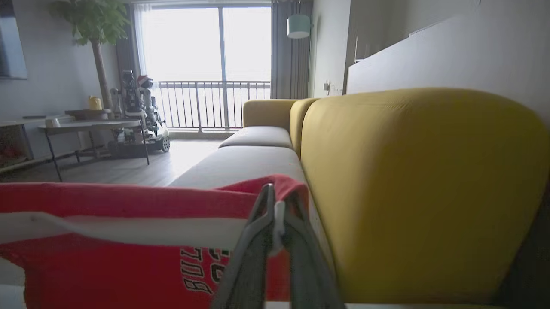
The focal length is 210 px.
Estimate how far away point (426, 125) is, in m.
0.30
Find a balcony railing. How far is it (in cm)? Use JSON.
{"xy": [199, 105], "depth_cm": 340.5}
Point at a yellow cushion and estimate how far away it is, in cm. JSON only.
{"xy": [424, 158], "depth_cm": 30.0}
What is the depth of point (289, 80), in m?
3.12
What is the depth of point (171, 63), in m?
3.26
